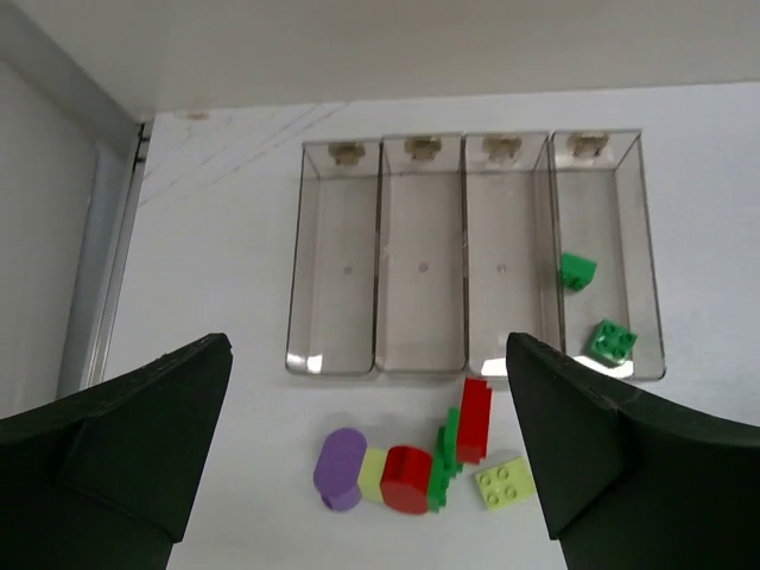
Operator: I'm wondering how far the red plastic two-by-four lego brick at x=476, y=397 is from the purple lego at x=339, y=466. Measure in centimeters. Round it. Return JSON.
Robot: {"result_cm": 13}
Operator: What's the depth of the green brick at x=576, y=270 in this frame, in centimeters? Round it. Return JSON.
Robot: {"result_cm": 42}
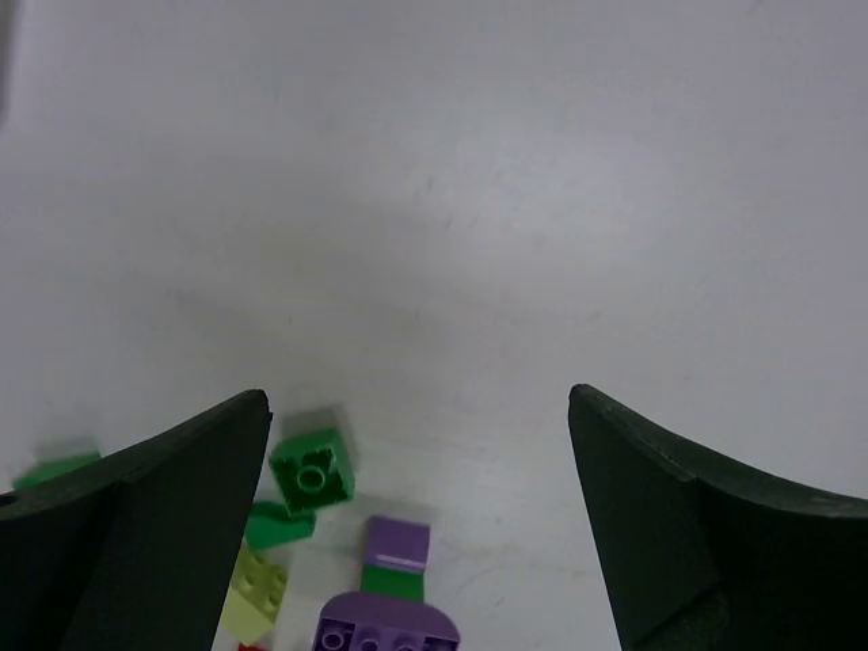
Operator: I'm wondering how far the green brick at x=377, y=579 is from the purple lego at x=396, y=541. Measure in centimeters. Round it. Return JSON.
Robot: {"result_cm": 2}
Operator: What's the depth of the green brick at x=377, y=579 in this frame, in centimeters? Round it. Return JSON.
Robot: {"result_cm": 26}
